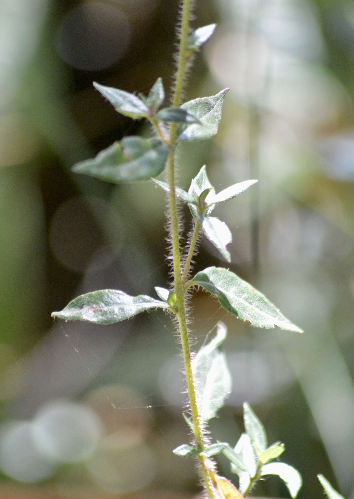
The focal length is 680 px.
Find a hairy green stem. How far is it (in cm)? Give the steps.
Position in the image: (191, 251)
Endpoints: (183, 283), (198, 220)
Size in pixels = √((198 − 183)² + (283 − 220)²) = 65 px
Actual size ≈ 1.8 cm
Distance = focal length × actual size ÷ size in pixels = 680 × 1.8 ÷ 65 = 18.8 cm
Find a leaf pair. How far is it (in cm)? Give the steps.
Position in the image: (205, 279)
Endpoints: (54, 313), (301, 331)
Size in pixels = √((301 − 54)² + (331 − 313)²) = 248 px
Actual size ≈ 7.0 cm
Distance = focal length × actual size ÷ size in pixels = 680 × 7.0 ÷ 248 = 19.2 cm
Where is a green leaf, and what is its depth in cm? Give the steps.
Position in the image: (107, 306)
Endpoints: (53, 312), (165, 303)
Size in pixels = √((165 − 53)² + (312 − 303)²) = 112 px
Actual size ≈ 3.1 cm
Distance = focal length × actual size ÷ size in pixels = 680 × 3.1 ÷ 112 = 18.8 cm
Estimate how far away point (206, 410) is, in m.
0.223
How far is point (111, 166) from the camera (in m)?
0.157
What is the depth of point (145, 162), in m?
0.162
